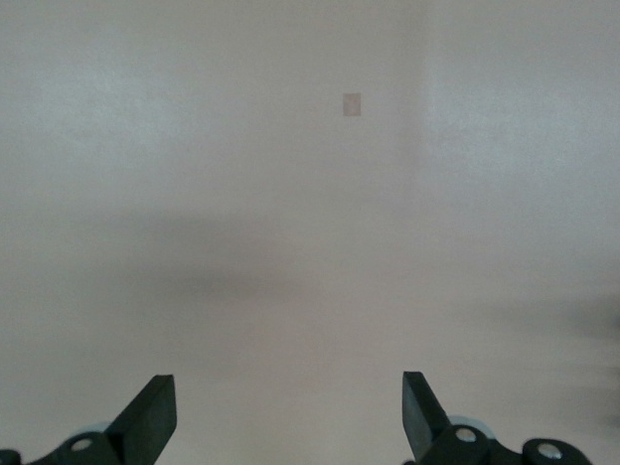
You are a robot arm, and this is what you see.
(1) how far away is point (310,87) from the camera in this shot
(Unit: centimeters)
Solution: 51.7 centimeters
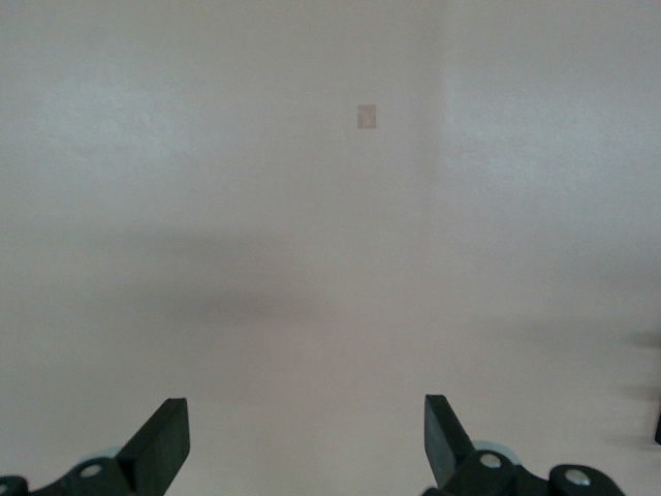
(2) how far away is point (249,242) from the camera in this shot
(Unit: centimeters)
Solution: 55.4 centimeters
